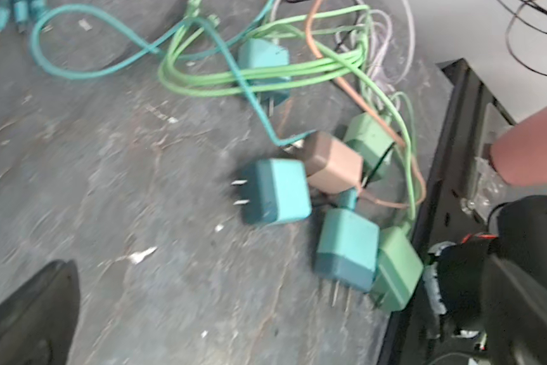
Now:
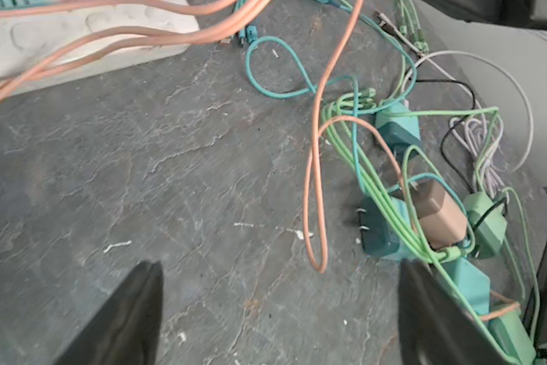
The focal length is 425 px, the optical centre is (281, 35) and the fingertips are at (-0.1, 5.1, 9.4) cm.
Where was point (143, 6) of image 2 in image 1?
out of view
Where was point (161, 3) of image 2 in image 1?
out of view
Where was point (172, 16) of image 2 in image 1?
out of view
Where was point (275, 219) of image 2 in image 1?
[97, 254]
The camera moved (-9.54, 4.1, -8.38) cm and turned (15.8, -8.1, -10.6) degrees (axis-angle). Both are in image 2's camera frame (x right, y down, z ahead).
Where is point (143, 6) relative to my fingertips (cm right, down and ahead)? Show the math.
Same point in image 1: out of view, so can't triangulate
Depth by eye ≈ 29.5 cm
Right of the camera = (x − centre x) × depth / focal length = (143 − 281) × 29.5 / 425 = -9.6 cm
Down from the camera = (y − centre y) × depth / focal length = (6 − 35) × 29.5 / 425 = -2.0 cm
Offset = (right, down, depth) − fingertips = (-9.6, -2.0, 29.5) − (-0.1, 5.1, 9.4) = (-9.5, -7.1, 20.1) cm
Would the fingertips close on that exact spot? no
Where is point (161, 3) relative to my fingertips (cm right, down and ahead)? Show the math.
Same point in image 1: out of view, so can't triangulate
Depth by eye ≈ 29.5 cm
Right of the camera = (x − centre x) × depth / focal length = (161 − 281) × 29.5 / 425 = -8.3 cm
Down from the camera = (y − centre y) × depth / focal length = (3 − 35) × 29.5 / 425 = -2.2 cm
Offset = (right, down, depth) − fingertips = (-8.3, -2.2, 29.5) − (-0.1, 5.1, 9.4) = (-8.2, -7.3, 20.1) cm
Would the fingertips close on that exact spot? no
